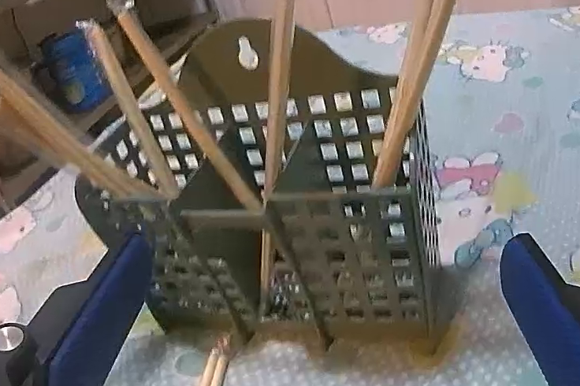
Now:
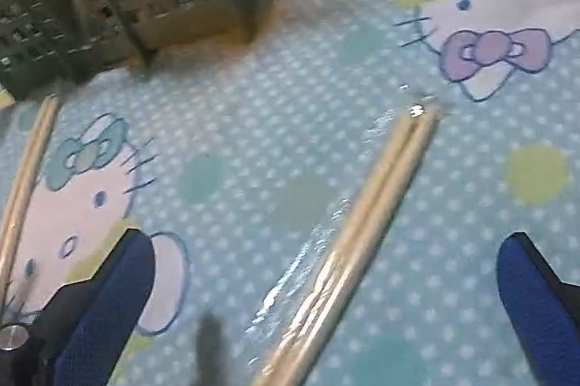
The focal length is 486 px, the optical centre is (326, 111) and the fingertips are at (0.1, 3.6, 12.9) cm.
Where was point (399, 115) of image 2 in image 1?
out of view
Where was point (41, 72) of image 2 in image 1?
[203, 320]
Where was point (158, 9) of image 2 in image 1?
[355, 314]
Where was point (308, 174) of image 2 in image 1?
out of view
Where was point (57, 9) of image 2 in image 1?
[244, 283]
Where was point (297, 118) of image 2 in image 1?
out of view
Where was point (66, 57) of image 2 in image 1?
[238, 319]
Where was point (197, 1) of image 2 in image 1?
[396, 318]
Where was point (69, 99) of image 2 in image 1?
[239, 360]
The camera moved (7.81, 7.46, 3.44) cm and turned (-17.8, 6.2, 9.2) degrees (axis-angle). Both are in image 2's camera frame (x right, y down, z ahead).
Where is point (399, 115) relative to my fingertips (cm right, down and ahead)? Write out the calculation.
Same point in image 1: out of view, so can't triangulate
Depth ≈ 16.0 cm
Right of the camera = (x - centre x) * depth / focal length = (399 - 326) * 16.0 / 486 = 2.4 cm
Down from the camera = (y - centre y) * depth / focal length = (115 - 111) * 16.0 / 486 = 0.1 cm
Offset = (right, down, depth) - fingertips = (2.4, 0.1, 16.0) - (0.1, 3.6, 12.9) = (2.3, -3.5, 3.1) cm
Between the fingers? no
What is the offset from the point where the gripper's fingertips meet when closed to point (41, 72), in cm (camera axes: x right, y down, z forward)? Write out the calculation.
Same point in image 1: (203, 320)
Lens distortion: too large to triangulate
Depth ≈ 25.0 cm
Right of the camera ≈ -16.8 cm
Down from the camera ≈ -2.3 cm
Offset = (right, down, depth) - fingertips = (-16.8, -2.3, 25.0) - (0.1, 3.6, 12.9) = (-16.9, -5.9, 12.1) cm
Between the fingers? no
